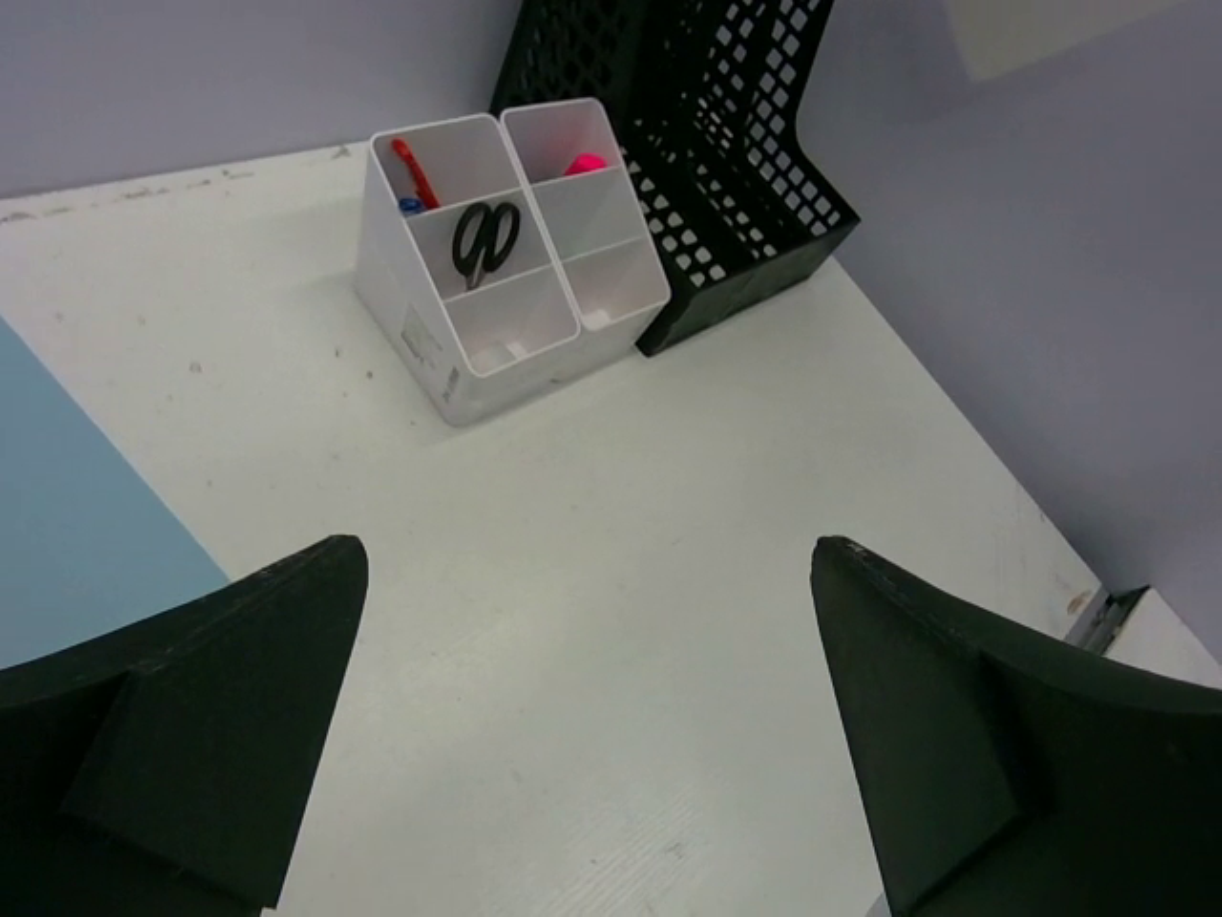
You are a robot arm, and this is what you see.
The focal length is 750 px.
Query: For a 100 mm opening, is the white compartment bin seen at 579,287 narrow enough? Return JSON.
Result: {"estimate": false}
Query: What's the distance from my viewpoint to the white compartment bin seen at 579,287? Answer in mm. Return JSON.
Result: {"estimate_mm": 574}
Query: What's the distance from my viewpoint to the red pen? Answer in mm. Return JSON.
Result: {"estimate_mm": 459}
